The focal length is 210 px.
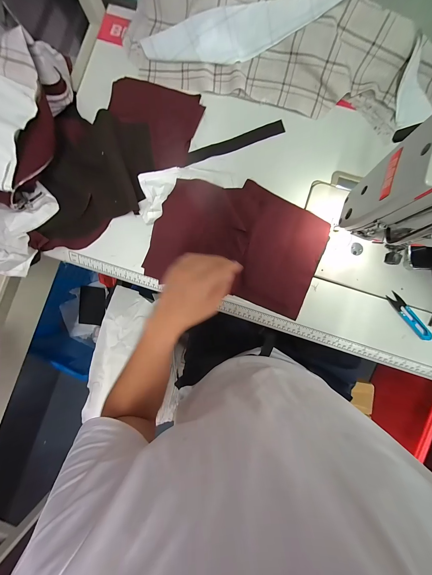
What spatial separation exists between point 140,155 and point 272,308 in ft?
1.249

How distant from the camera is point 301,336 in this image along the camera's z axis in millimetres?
416

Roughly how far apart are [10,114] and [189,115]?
0.918ft

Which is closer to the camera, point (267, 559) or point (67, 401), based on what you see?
point (267, 559)

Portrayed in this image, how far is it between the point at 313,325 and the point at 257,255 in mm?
168

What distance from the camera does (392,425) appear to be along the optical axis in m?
0.826

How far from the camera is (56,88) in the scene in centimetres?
37.2

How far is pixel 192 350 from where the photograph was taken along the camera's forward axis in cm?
58.1

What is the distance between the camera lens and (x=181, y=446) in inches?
8.32

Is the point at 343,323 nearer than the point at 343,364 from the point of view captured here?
Yes

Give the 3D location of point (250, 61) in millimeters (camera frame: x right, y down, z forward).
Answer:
(67, -433, 407)

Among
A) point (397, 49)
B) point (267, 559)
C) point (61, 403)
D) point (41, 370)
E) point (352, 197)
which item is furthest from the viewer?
point (61, 403)

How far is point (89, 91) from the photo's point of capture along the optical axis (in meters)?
0.423

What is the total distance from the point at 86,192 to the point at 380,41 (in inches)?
22.95

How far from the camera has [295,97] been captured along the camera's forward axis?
40.7 cm

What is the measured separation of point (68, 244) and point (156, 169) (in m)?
0.219

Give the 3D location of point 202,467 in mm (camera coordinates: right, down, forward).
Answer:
(-12, 158, 186)

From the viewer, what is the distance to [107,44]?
1.391 ft

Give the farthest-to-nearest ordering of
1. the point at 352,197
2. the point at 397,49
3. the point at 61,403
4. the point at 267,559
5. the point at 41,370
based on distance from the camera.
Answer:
the point at 61,403 > the point at 41,370 > the point at 397,49 > the point at 352,197 > the point at 267,559

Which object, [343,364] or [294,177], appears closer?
[294,177]

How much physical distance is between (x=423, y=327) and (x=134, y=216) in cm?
57.2

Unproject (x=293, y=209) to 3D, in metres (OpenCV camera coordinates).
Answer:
(0.150, -0.150, 0.411)

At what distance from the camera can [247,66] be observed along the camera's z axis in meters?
0.405
